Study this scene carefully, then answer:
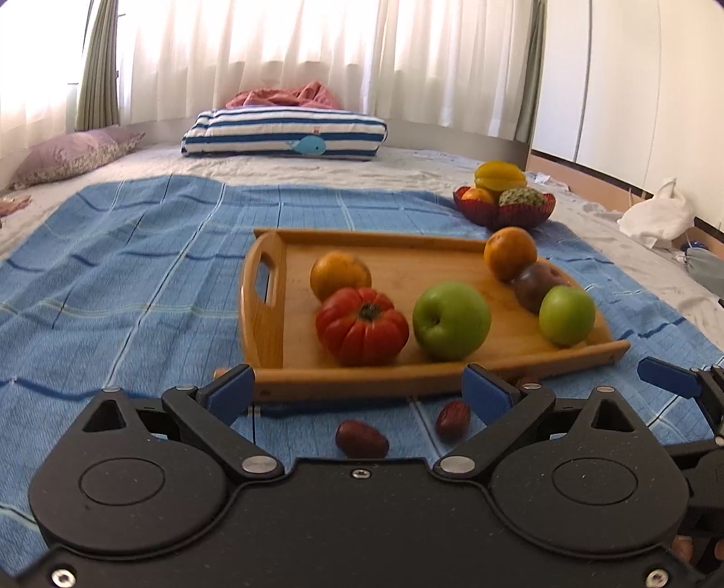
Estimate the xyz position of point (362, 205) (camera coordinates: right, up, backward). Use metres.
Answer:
(0.002, 0.144, -0.599)

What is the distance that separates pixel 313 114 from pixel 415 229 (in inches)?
30.17

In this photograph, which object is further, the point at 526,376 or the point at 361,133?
the point at 361,133

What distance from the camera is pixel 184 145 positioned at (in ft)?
3.27

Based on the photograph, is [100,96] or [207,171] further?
[100,96]

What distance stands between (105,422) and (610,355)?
37.5cm

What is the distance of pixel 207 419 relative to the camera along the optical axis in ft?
0.25

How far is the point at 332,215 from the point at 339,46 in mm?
1341

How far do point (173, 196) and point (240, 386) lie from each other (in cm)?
50.7

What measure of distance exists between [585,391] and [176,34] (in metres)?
1.93

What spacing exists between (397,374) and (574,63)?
168.8cm

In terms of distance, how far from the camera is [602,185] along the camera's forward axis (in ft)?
3.61

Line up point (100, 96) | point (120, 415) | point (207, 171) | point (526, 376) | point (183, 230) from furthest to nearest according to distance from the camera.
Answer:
point (100, 96) > point (207, 171) > point (183, 230) > point (526, 376) > point (120, 415)

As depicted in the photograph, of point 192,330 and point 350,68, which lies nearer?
point 192,330

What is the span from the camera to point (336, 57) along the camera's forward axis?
1.39 meters

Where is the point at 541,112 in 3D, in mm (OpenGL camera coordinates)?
(938, 902, -1409)

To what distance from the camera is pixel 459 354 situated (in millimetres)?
237

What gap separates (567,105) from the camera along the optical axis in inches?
47.19

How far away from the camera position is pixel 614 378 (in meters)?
0.25

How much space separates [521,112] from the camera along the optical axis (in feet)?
5.26

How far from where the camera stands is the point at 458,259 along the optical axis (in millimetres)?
432

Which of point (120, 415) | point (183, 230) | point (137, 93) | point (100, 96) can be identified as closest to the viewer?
point (120, 415)

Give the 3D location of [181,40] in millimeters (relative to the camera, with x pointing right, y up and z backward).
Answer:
(-878, 1198, -1141)
